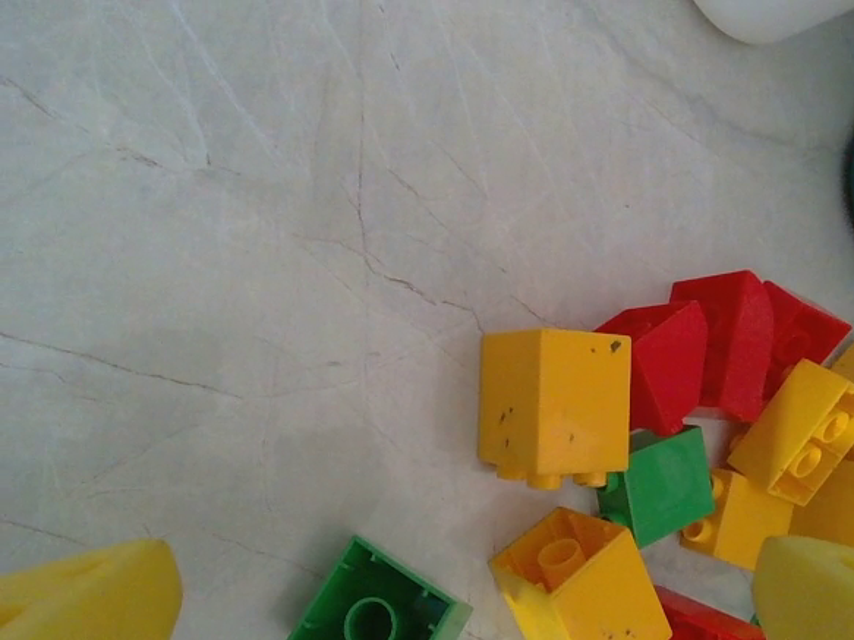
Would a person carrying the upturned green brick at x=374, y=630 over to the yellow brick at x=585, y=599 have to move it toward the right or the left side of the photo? right
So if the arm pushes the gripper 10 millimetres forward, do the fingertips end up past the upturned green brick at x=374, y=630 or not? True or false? false
